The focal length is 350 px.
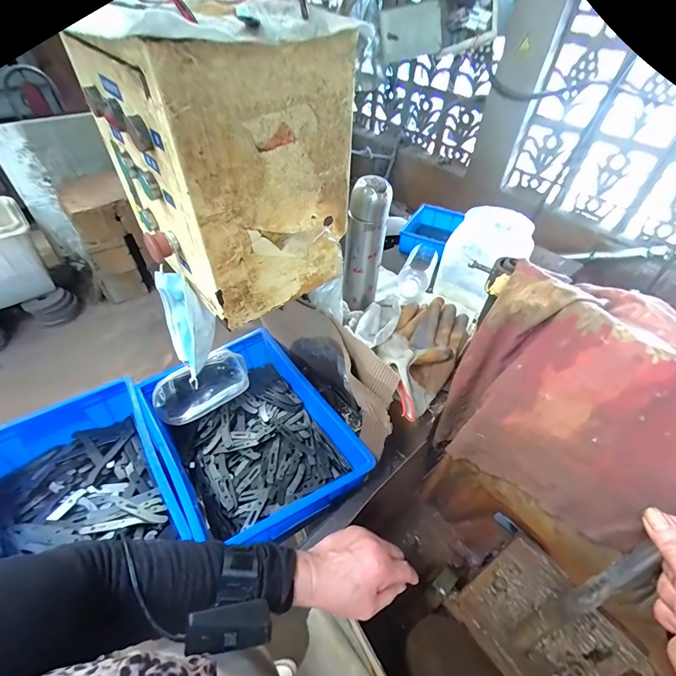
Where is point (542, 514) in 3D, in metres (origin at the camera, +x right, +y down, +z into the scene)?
(0.241, 0.208, 0.412)

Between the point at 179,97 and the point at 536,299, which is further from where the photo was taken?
the point at 536,299

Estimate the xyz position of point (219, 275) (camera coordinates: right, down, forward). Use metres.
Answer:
(-0.134, -0.070, 0.395)

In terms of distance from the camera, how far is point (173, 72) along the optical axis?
0.893 feet

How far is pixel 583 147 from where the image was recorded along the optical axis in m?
1.949

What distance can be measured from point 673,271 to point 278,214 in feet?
7.470

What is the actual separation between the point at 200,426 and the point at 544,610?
25.57 inches

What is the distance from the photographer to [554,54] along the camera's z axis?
1.853 m

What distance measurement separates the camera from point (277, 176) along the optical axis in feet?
1.224

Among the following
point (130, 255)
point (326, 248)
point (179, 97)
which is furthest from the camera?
point (130, 255)

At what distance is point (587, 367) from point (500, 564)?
0.942 ft

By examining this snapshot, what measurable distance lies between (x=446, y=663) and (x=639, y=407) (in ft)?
1.284

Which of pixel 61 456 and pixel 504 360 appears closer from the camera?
pixel 504 360

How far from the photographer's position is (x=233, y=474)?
68.3cm

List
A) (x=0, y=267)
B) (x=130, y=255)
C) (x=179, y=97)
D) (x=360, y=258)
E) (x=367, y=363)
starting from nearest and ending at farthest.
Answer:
(x=179, y=97), (x=367, y=363), (x=360, y=258), (x=0, y=267), (x=130, y=255)

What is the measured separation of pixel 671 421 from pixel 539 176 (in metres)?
2.303

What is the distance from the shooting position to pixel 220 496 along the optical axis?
64.3 centimetres

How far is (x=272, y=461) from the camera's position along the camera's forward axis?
68.7 cm

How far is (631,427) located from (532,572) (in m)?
0.225

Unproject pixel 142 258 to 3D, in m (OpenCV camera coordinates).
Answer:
(-1.072, -0.436, 1.924)

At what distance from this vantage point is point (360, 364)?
54.1 centimetres

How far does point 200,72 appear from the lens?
27.8 cm

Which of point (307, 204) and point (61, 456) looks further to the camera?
point (61, 456)
